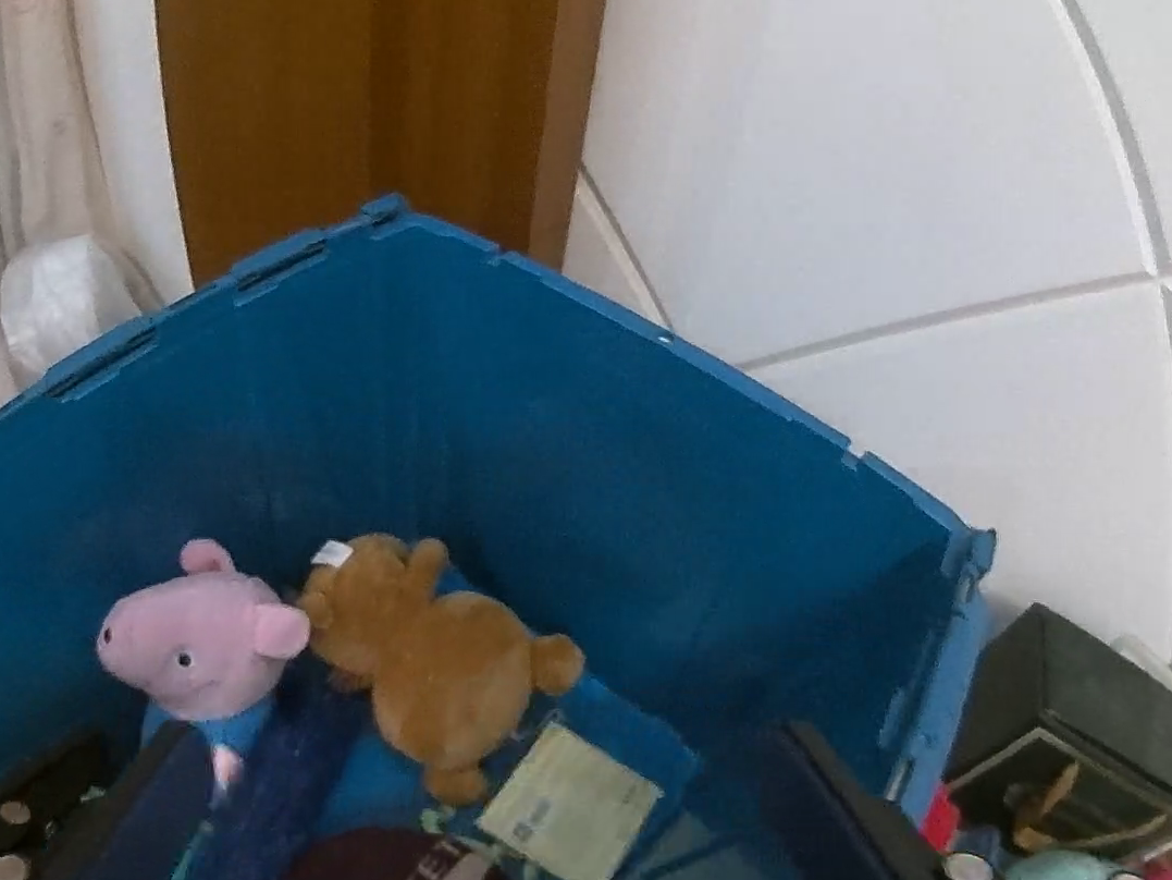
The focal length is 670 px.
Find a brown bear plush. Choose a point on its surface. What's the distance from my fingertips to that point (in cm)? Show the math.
Where the fingertips would meet: at (493, 716), depth ≈ 12.9 cm
Brown bear plush: at (455, 670), depth ≈ 43.0 cm
Forward = object depth − fingertip depth = 43.0 − 12.9 = 30.1 cm
Right of the fingertips ≈ -2.2 cm
Down from the fingertips ≈ 5.4 cm
Distance = √(forward² + right² + down²) = √(30.1² + (-2.2)² + 5.4²) = 30.7 cm
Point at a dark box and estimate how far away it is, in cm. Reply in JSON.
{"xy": [1053, 699], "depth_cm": 34.5}
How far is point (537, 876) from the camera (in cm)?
42.9
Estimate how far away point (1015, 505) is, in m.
0.429
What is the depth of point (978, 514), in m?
0.457
